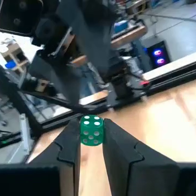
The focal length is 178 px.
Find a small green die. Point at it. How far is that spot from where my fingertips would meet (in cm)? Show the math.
Where the fingertips would meet: at (92, 127), depth ≈ 10.9 cm
Small green die: at (91, 131), depth ≈ 9.9 cm
Forward = object depth − fingertip depth = 9.9 − 10.9 = -1.0 cm
Right of the fingertips ≈ -0.1 cm
Down from the fingertips ≈ 0.1 cm
Distance = √(forward² + right² + down²) = √((-1.0)² + (-0.1)² + 0.1²) = 1.0 cm
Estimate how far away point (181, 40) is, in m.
3.133
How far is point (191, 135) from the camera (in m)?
0.337
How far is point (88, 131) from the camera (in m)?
0.099
